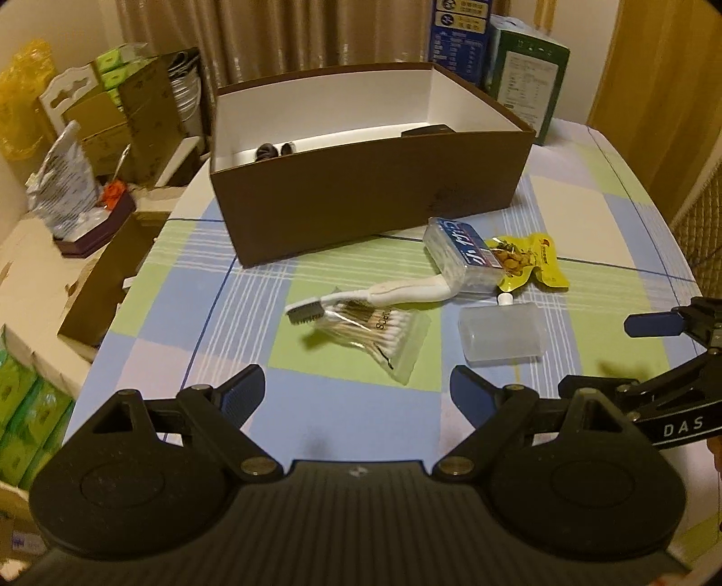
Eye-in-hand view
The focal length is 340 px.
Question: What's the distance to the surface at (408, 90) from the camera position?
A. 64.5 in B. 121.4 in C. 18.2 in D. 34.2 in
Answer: C

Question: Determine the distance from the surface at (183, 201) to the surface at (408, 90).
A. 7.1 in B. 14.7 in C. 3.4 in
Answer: B

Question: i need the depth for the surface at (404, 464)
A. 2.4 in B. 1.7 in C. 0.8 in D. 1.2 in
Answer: A

